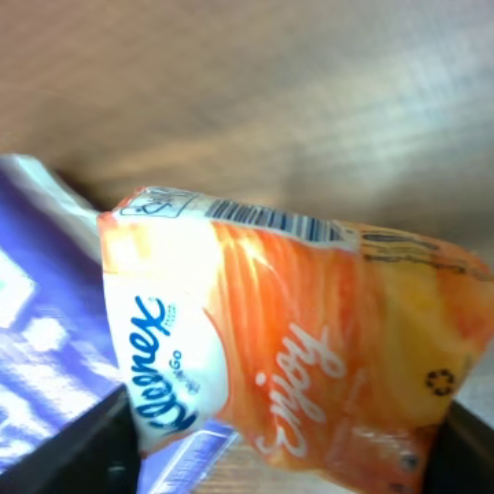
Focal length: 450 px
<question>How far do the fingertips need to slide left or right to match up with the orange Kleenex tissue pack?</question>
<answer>right by 0.005 m</answer>
